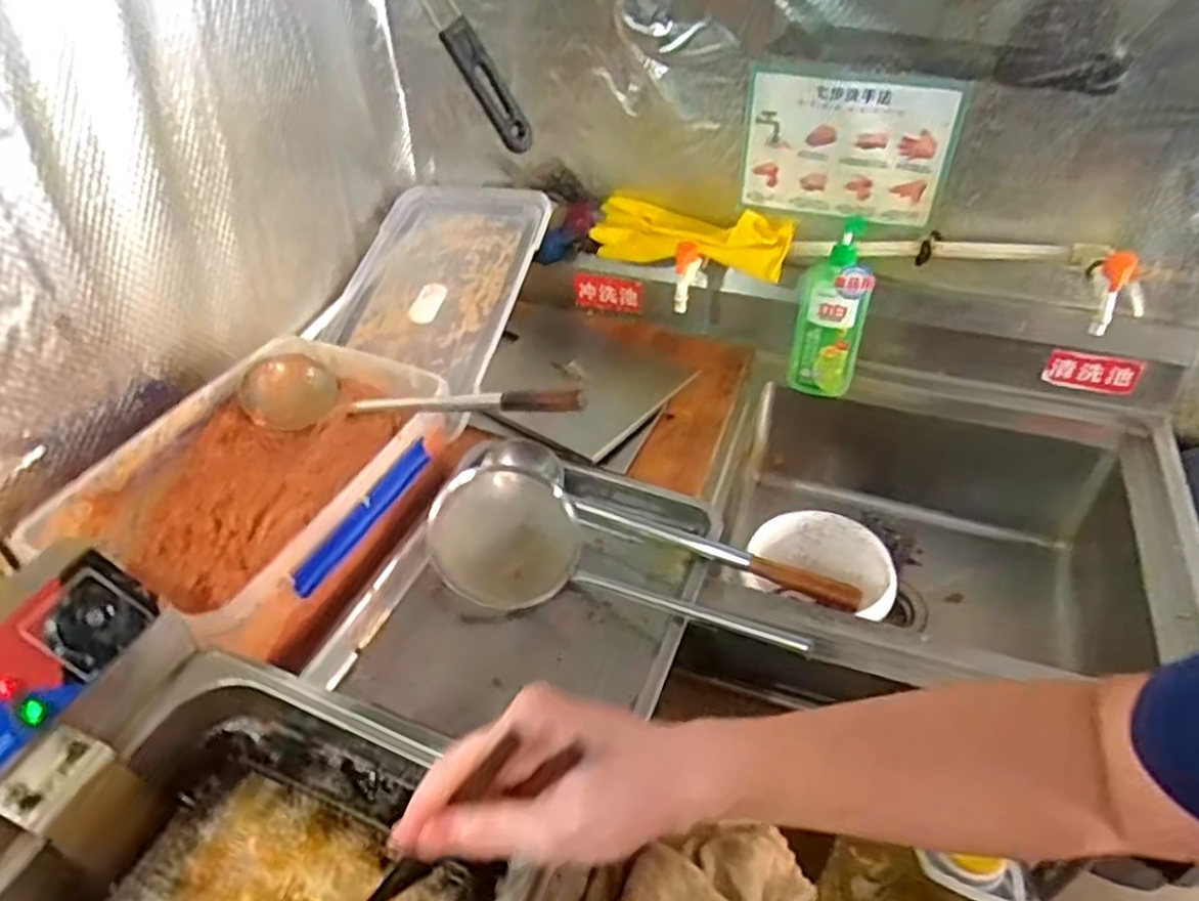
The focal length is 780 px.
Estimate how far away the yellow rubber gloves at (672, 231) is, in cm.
114.9
